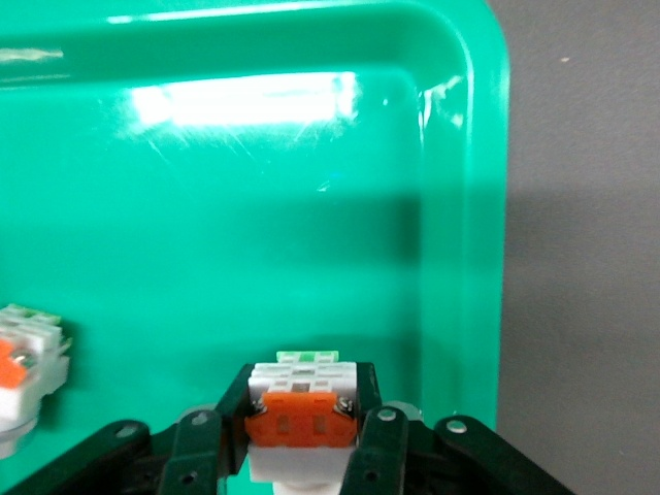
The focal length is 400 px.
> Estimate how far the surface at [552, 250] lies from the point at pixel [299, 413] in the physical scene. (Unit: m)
It comes to 0.123 m.
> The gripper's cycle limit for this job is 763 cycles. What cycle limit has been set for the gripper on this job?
763 cycles
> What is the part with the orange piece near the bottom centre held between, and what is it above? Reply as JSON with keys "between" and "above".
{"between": "black gripper fingers", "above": "green tray"}
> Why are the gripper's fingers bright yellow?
They aren't yellow; they're black.
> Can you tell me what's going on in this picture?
A black gripper holds a white and orange part over a shiny green tray, with another similar part at the left edge and a grey surface beside the tray.
